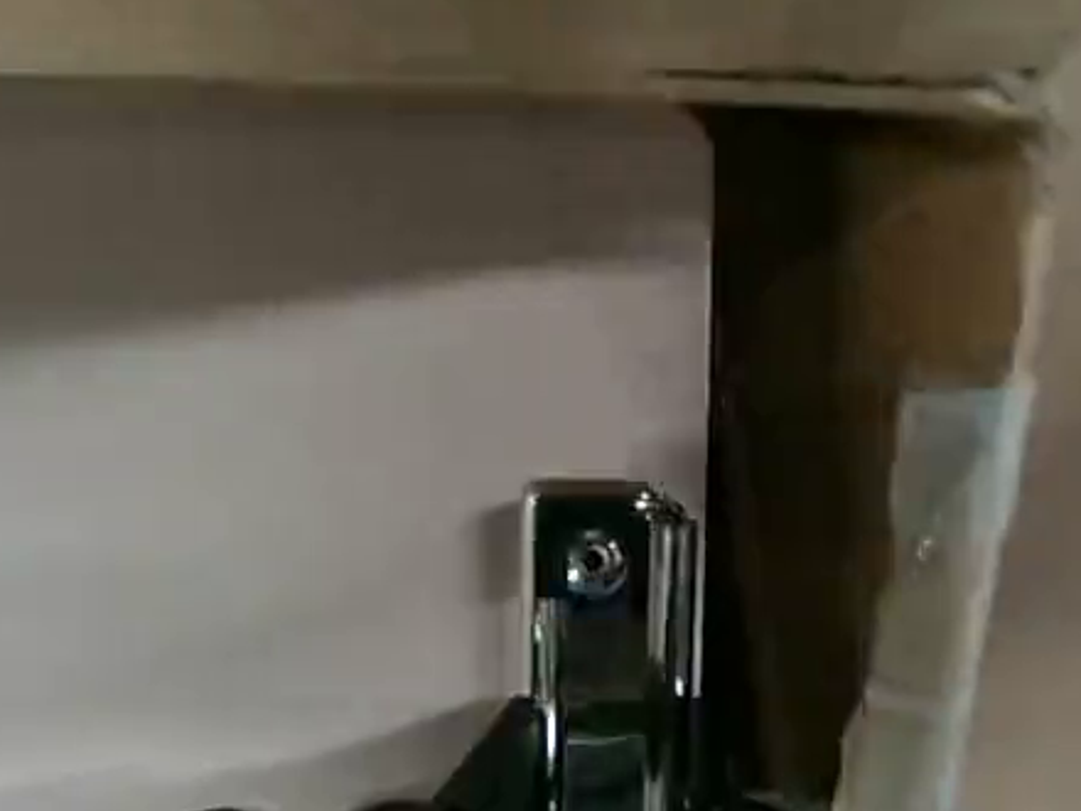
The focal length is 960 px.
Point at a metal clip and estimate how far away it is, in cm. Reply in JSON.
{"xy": [608, 544], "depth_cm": 13.7}
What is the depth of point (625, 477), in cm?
15.7
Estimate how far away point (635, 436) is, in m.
0.16
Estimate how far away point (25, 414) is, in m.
0.15
